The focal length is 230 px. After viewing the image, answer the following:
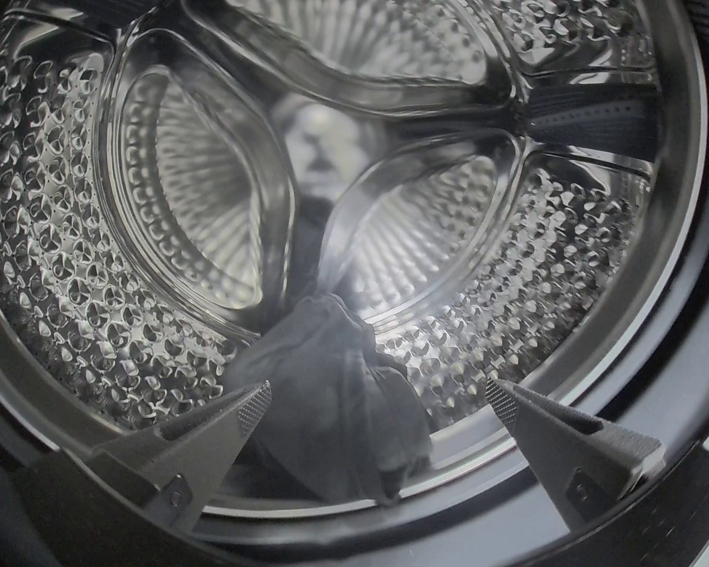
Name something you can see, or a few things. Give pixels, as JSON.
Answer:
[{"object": "dark garment", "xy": [339, 426]}, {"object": "drum", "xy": [63, 266]}]

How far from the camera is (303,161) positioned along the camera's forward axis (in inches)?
7.35

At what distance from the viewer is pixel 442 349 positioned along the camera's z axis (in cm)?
27.5

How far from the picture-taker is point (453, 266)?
1.038 ft

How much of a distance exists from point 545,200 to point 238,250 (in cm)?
36.2

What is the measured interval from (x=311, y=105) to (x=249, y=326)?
26.9cm

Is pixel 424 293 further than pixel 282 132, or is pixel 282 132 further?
pixel 424 293

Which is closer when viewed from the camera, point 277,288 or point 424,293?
point 277,288

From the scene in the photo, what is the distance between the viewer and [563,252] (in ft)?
0.62

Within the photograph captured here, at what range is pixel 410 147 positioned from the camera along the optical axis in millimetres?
196

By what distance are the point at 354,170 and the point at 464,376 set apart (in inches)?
9.92

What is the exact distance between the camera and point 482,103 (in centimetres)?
19.1

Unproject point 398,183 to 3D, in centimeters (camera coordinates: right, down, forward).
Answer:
(4.4, -10.2, 21.8)

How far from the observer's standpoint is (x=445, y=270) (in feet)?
1.05

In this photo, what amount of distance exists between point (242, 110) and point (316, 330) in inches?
7.86

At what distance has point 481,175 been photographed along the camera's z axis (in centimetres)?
24.8

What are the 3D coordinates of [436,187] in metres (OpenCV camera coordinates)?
(0.093, -0.110, 0.240)

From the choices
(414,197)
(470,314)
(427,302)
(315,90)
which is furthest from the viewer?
(427,302)
